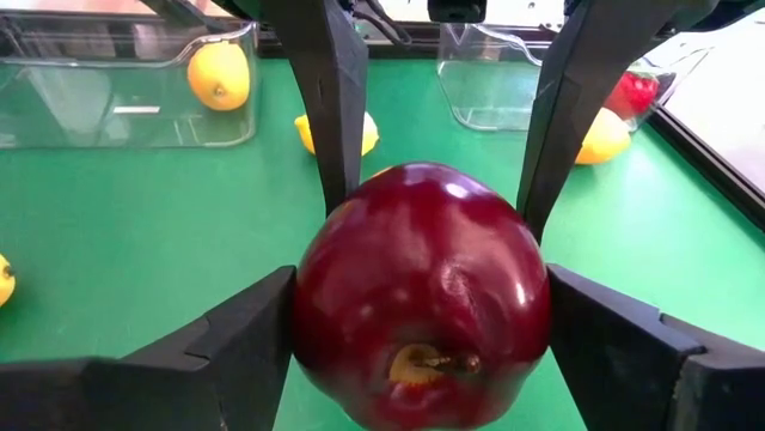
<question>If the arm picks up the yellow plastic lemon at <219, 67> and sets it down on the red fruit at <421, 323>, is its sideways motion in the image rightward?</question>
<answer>yes</answer>
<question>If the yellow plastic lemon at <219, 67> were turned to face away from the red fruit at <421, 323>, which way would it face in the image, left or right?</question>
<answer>left</answer>
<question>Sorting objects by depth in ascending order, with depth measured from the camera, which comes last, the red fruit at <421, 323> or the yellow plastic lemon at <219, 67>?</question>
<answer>the yellow plastic lemon</answer>
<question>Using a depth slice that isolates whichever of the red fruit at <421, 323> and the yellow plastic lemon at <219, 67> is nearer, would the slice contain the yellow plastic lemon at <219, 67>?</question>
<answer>no</answer>
